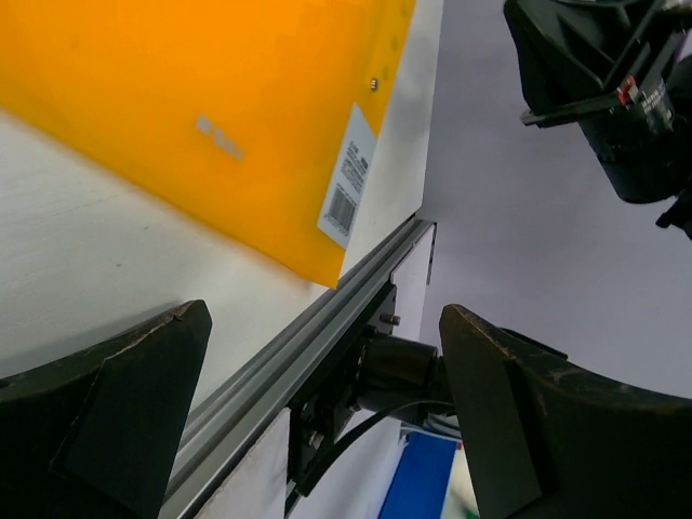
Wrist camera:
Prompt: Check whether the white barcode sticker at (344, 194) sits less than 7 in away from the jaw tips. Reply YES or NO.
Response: YES

